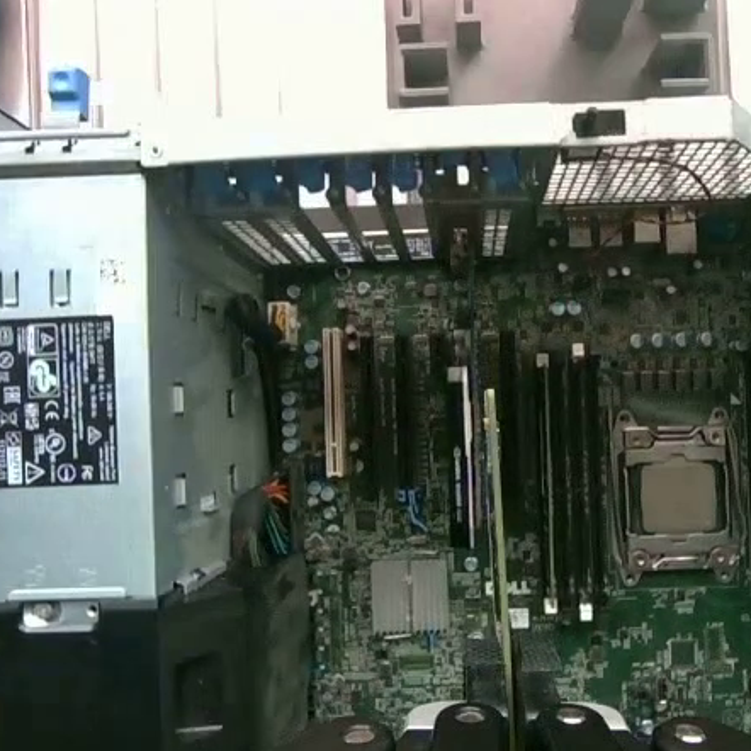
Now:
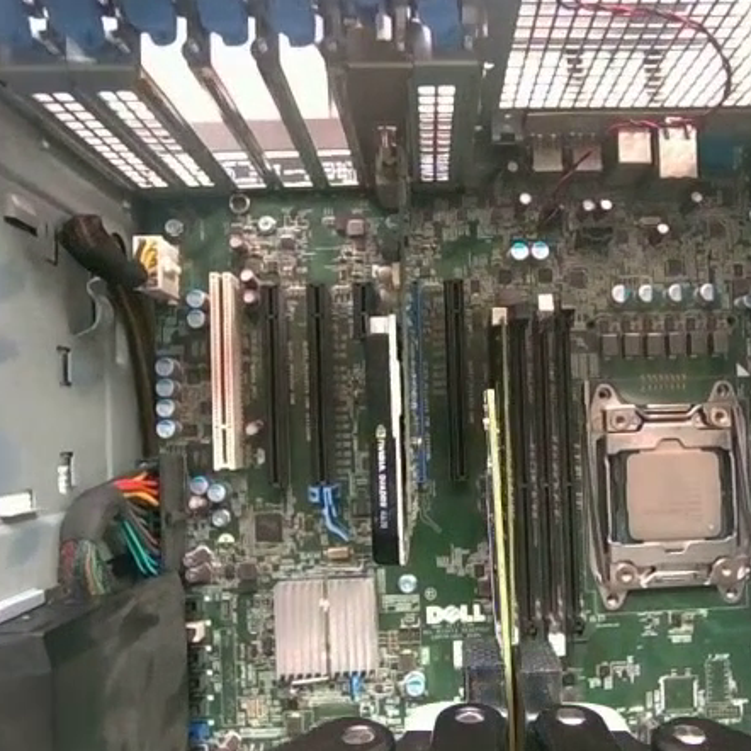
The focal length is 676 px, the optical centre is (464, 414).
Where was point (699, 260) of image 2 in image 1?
[701, 312]
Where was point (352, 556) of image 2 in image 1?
[429, 542]
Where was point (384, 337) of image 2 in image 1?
[459, 384]
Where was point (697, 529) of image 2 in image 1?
[697, 524]
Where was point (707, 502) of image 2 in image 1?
[705, 503]
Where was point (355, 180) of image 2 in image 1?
[431, 254]
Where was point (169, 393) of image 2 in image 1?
[291, 418]
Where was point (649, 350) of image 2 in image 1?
[660, 384]
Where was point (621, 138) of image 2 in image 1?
[636, 225]
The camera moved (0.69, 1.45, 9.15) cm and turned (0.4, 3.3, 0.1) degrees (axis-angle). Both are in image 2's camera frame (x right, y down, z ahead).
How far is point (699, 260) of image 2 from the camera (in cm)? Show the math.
Same point in image 1: (701, 312)
Lens distortion: small
Corrected for the turn = (701, 312) rotated by (-0.4, -3.3, -0.1) degrees = (658, 318)
Parallax in y = 318 − 260 = 58 px
Pixels from centre = 318 − 414 = -96 px
Depth = (focal length × move down − pixels from centre × move ahead) / parallax = (676 × 1.45 − (-96) × 9.15) / 58 = (980.2 − (-878.4)) / 58 = 1858.6 / 58 = 32.0 cm
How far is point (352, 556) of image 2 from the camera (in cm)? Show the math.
Same point in image 1: (429, 542)
Lens distortion: small
Corrected for the turn = (429, 542) rotated by (-0.4, -3.3, -0.1) degrees = (390, 548)
Parallax in x = 390 − 352 = 38 px
Pixels from centre = 390 − 464 = -74 px
Depth = (focal length × move right − pixels from centre × move ahead) / parallax = (676 × 0.69 − (-74) × 9.15) / 38 = (466.44 − (-677.1)) / 38 = 1143.54 / 38 = 30.1 cm
